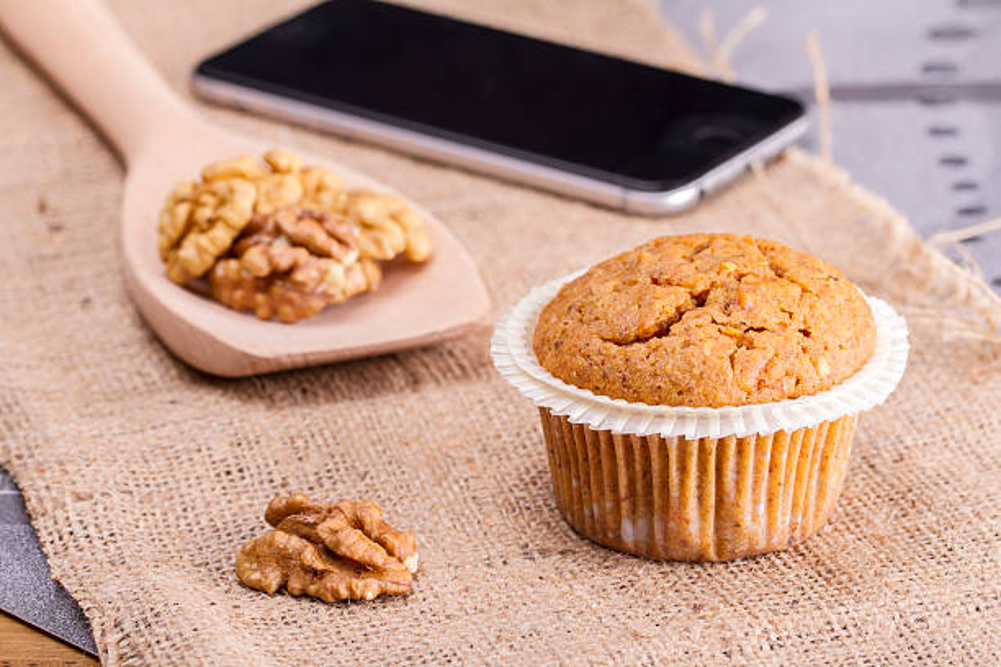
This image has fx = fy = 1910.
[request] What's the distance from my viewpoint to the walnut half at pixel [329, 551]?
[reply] 13.1in
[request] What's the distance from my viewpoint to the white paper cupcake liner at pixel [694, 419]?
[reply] 12.5in
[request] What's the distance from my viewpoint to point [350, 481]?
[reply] 14.3in
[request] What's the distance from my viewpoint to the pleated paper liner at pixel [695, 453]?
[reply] 12.7in
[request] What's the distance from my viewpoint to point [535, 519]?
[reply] 13.8in
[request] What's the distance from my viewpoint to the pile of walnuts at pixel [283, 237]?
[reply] 15.5in
